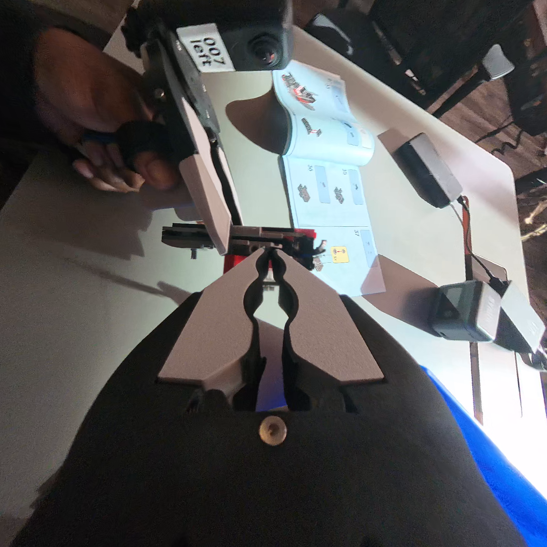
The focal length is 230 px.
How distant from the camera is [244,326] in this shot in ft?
0.265

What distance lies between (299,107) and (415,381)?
35.7 cm

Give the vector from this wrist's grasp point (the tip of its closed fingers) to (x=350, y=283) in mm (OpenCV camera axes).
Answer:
(102, 27, 149)

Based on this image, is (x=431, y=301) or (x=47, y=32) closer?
(x=47, y=32)

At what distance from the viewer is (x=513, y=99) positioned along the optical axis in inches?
34.29

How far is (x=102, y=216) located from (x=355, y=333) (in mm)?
248

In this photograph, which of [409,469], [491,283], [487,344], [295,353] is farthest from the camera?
[491,283]

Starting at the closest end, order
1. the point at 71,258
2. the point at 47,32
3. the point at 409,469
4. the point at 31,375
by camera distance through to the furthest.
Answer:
the point at 409,469
the point at 47,32
the point at 31,375
the point at 71,258

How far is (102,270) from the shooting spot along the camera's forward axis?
209 mm

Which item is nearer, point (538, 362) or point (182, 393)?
point (182, 393)

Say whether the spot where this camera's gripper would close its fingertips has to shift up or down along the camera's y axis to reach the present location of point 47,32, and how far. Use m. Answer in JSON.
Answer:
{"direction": "up", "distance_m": 0.137}

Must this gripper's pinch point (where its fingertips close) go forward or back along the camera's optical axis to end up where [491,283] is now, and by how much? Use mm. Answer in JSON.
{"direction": "forward", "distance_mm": 245}

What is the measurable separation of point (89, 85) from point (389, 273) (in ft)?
1.177

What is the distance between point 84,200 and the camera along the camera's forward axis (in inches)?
8.51

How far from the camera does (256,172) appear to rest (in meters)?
0.289

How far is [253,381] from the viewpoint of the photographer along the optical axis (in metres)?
0.232

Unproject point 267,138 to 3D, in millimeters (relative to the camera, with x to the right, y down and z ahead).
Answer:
(-8, -181, 307)

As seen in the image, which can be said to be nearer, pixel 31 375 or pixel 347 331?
pixel 347 331

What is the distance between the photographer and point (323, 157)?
0.314 m

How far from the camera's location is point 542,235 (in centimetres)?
230.0

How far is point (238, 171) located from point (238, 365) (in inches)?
10.34

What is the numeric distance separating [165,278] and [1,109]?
16.4 centimetres

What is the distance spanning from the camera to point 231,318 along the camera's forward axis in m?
0.084

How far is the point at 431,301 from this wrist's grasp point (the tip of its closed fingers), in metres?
0.315

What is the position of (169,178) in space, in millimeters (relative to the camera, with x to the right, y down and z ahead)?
(-69, -64, 153)

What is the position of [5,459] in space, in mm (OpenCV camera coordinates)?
(-190, 132, 163)

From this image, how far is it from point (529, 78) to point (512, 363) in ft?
3.609
